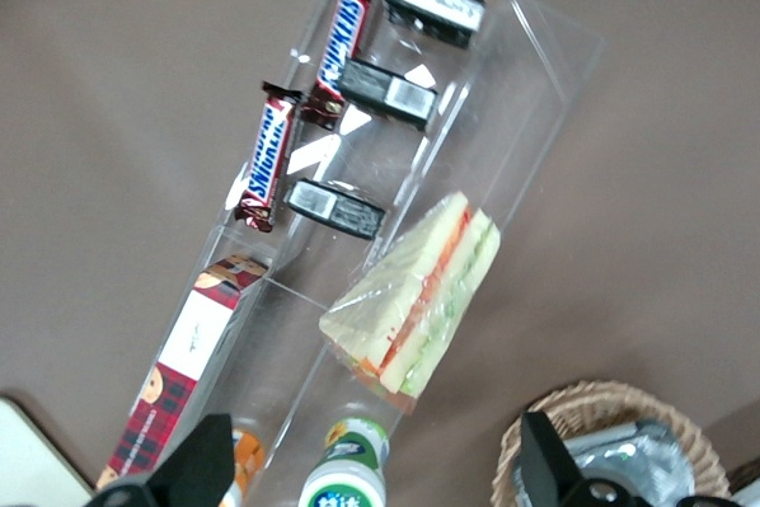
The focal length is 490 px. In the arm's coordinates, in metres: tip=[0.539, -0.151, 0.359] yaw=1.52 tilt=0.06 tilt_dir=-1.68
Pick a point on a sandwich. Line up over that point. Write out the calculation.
Sandwich: at (394, 324)
Spot straight below the gripper: (409, 310)
Error right in the picture ≈ -0.009 m
Error up in the picture ≈ -0.006 m
Picture right, in the arm's axes = (cos(yaw), sin(yaw)) = (cos(1.52), sin(1.52)) = (0.051, 0.999)
Picture up, in the arm's axes = (-sin(yaw), cos(yaw)) = (-0.999, 0.051)
Move = error right * picture right + error up * picture up = -0.009 * (0.051, 0.999) + (-0.006) * (-0.999, 0.051) = (0.006, -0.009) m
Goal = tip + move = (0.539, -0.151) + (0.006, -0.009) = (0.545, -0.160) m
Length of the move = sqrt(0.006^2 + (-0.009)^2) = 0.011 m
Lined up before the move (within 0.02 m)? 0.011 < 0.02, so yes
